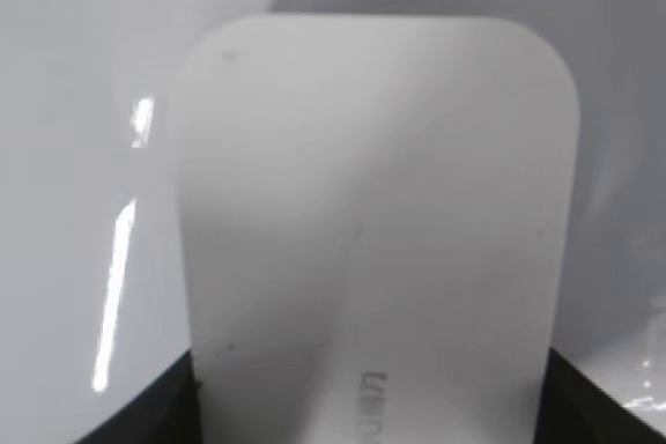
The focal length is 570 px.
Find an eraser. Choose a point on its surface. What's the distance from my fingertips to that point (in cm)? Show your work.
Where the fingertips would meet: pixel (367, 375), depth ≈ 12.1 cm
Eraser: pixel (370, 231), depth ≈ 9.2 cm
Forward = object depth - fingertip depth = 9.2 - 12.1 = -2.9 cm
Right of the fingertips ≈ 0.1 cm
Down from the fingertips ≈ -2.9 cm
Straight-line distance = sqrt(forward^2 + right^2 + down^2) = sqrt((-2.9)^2 + 0.1^2 + (-2.9)^2) = 4.1 cm
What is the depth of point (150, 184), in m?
0.137
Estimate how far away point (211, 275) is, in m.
0.094
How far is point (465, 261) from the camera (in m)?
0.094
